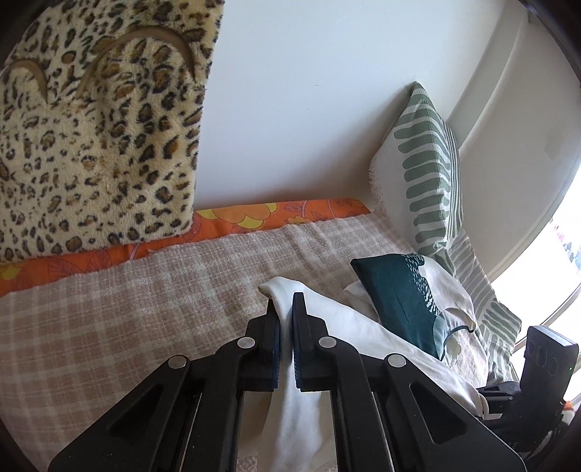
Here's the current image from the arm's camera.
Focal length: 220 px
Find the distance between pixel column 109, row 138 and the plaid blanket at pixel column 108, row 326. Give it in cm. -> 20.3 cm
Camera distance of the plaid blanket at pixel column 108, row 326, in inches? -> 6.5 in
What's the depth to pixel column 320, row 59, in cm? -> 30.6 cm
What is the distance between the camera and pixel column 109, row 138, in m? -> 0.169 m
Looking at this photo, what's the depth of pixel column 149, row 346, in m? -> 0.174 m
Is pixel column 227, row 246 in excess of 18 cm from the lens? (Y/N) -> Y
